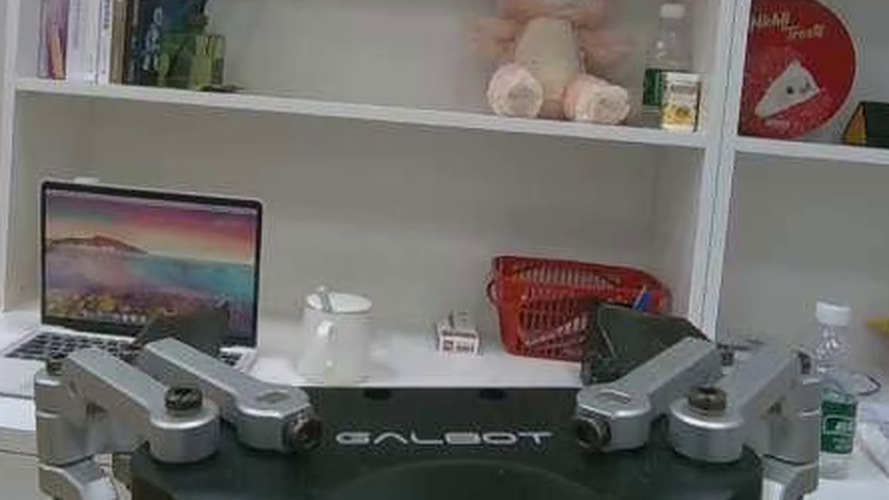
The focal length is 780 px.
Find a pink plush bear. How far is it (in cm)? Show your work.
Position in the image: (550, 43)
Edges: (478, 34), (612, 34)
Apparent span = 612 - 478 = 134 px
True span: about 20.0 cm
Depth = focal length * true span / apparent span = 780 * 20.0 / 134 = 116.4 cm
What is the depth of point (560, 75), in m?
1.136
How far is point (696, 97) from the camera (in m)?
1.062
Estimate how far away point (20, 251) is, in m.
1.169
